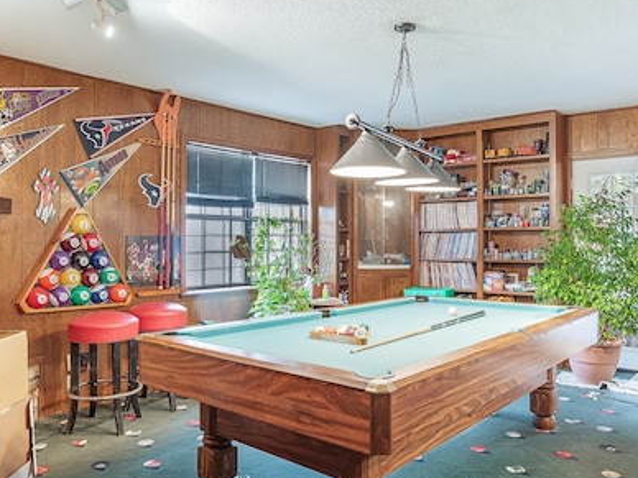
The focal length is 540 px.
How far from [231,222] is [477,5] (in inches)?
117

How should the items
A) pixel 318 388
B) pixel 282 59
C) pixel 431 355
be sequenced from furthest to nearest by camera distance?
pixel 282 59 > pixel 431 355 > pixel 318 388

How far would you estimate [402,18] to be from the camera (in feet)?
9.68

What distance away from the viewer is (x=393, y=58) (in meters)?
3.58

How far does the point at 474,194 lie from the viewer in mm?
5611

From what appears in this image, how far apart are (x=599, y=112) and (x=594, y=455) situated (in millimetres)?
3293

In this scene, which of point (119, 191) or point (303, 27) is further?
point (119, 191)

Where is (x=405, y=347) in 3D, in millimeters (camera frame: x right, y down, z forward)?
(381, 478, 2354)

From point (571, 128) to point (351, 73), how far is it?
2.51 metres

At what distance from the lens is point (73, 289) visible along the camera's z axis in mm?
3880

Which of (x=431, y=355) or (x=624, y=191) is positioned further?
(x=624, y=191)

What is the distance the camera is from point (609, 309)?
14.0 feet

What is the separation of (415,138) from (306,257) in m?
1.92

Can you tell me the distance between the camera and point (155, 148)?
14.4 ft

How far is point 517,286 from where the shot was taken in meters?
5.25

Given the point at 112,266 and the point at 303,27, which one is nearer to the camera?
the point at 303,27

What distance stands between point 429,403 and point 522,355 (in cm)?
83

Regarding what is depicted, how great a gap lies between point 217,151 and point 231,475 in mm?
3132

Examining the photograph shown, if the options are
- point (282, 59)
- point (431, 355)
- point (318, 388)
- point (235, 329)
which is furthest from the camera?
point (282, 59)

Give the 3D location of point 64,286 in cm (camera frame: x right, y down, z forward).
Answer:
(-180, 34, 384)

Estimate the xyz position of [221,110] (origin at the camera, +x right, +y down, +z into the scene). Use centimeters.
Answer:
(-87, -114, 484)

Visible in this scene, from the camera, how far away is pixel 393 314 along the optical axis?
3394 mm

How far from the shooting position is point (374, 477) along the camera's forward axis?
6.27 ft
